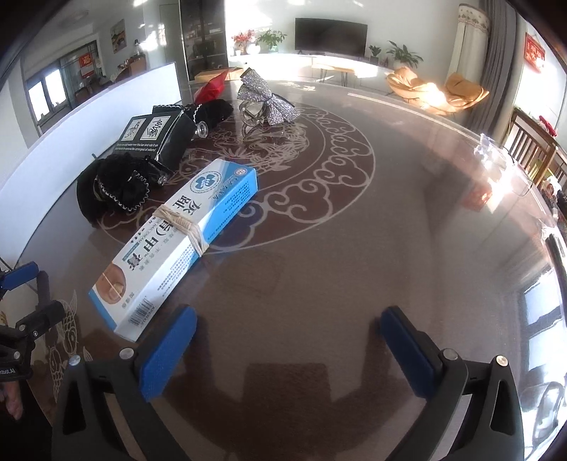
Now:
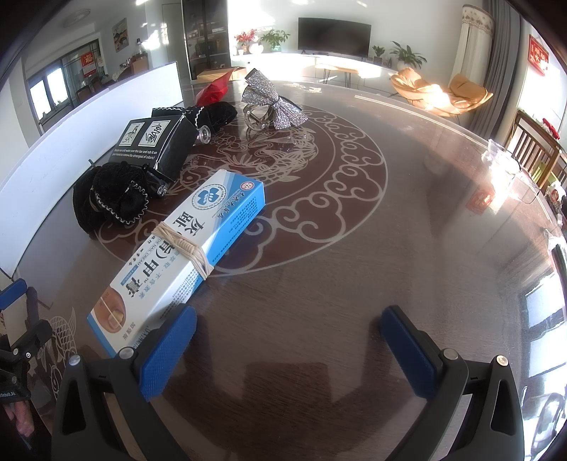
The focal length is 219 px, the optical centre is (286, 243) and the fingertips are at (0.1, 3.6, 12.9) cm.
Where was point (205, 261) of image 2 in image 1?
[201, 238]
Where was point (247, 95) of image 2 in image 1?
[242, 93]
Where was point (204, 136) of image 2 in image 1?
[202, 131]
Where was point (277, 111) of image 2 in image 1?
[271, 107]
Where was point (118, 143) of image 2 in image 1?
[120, 138]
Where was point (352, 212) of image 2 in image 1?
[339, 197]
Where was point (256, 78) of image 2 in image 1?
[251, 77]
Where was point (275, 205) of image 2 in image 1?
[267, 191]
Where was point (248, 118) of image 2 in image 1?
[243, 115]
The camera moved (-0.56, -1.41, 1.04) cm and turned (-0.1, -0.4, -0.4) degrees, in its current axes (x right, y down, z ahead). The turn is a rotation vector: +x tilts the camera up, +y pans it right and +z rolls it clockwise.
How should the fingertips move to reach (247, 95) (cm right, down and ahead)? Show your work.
Same point in image 1: (242, 93)
Lens distortion: too large to triangulate
Depth by eye ≈ 20.4 cm
Right of the camera ≈ -4.4 cm
Down from the camera ≈ -16.8 cm
From the fingertips = (right, down, depth) − fingertips = (-4.4, -16.8, 20.4) − (0.1, 3.6, 12.9) = (-4.5, -20.4, 7.5) cm
Is that point where the fingertips would close? no
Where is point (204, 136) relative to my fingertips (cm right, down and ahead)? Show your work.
Same point in image 1: (202, 131)
Lens distortion: too large to triangulate
Depth by eye ≈ 20.2 cm
Right of the camera ≈ -8.9 cm
Down from the camera ≈ -11.5 cm
From the fingertips = (right, down, depth) − fingertips = (-8.9, -11.5, 20.2) − (0.1, 3.6, 12.9) = (-9.0, -15.1, 7.3) cm
Is that point where the fingertips would close? no
